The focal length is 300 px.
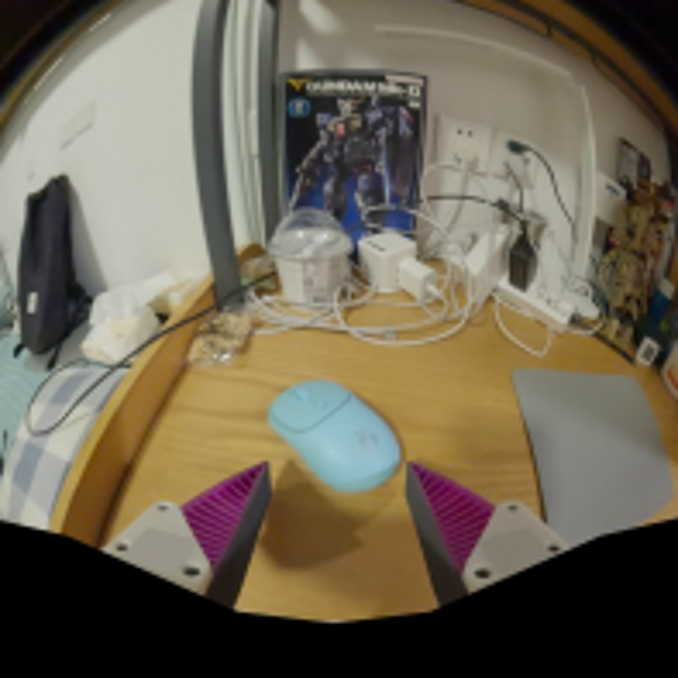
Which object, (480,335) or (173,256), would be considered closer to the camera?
(480,335)

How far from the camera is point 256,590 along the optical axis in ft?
0.442

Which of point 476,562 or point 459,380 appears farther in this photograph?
point 459,380

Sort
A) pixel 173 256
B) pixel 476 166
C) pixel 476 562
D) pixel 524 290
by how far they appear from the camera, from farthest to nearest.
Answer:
1. pixel 173 256
2. pixel 476 166
3. pixel 524 290
4. pixel 476 562

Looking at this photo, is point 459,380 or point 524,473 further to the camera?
point 459,380

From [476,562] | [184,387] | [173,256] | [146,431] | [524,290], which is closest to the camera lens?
[476,562]

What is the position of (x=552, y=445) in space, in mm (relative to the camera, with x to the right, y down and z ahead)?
(196, 95, 210)

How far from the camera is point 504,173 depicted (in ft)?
1.243

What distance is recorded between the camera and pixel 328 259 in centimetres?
31.8

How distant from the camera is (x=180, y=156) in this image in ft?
1.466

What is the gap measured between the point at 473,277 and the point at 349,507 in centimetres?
28.2

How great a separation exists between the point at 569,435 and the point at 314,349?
0.919ft

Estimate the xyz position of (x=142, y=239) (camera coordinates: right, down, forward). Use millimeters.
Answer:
(-461, -241, 571)

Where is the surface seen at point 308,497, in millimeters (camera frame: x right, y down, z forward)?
(-22, 112, 192)

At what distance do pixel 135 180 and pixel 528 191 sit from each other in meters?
0.778

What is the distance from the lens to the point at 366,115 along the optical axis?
1.006ft

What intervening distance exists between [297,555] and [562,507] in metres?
0.212

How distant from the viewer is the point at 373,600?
13.2 centimetres

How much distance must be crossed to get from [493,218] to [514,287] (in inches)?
5.83

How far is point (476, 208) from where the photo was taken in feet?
1.423

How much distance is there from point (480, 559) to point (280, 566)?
0.470ft

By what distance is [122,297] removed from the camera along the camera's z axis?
16.47 inches

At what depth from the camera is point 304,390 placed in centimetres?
24.0
